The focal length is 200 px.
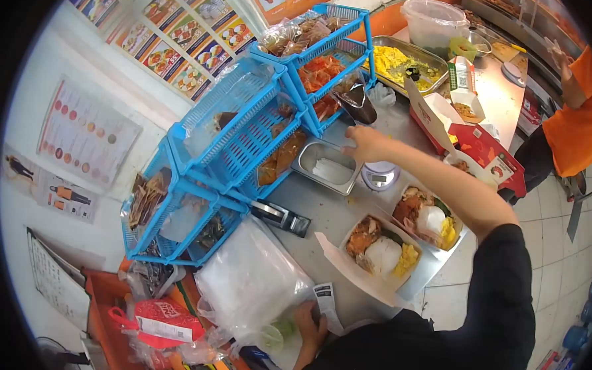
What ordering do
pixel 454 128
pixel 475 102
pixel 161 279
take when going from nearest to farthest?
pixel 454 128 → pixel 475 102 → pixel 161 279

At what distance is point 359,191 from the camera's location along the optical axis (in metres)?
0.563

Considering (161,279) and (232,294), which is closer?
(232,294)

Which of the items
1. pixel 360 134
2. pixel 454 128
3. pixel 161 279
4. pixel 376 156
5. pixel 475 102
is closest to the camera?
pixel 376 156

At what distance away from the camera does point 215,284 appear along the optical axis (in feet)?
1.824

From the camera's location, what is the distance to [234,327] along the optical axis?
0.453 metres

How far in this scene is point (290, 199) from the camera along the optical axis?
650 mm

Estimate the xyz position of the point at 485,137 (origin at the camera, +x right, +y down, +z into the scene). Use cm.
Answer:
(43.6, -11.7, 31.2)

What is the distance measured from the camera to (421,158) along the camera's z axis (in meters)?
0.268

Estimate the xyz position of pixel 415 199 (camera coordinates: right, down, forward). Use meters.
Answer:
(0.299, 0.035, 0.452)

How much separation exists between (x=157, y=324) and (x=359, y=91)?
992 mm

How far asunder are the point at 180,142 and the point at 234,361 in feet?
2.544

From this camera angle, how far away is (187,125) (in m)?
0.483

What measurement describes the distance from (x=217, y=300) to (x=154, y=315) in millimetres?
262

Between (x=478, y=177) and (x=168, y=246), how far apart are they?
1.049 meters

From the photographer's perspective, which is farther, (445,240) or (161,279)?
(161,279)

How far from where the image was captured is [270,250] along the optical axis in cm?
53.0

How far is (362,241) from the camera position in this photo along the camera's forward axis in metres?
0.460

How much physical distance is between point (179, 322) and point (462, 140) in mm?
1069

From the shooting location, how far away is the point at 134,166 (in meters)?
0.450

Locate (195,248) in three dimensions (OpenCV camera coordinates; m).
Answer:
(-0.386, 0.235, 0.683)

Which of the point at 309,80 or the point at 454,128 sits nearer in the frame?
the point at 454,128

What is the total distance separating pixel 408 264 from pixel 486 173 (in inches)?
13.37
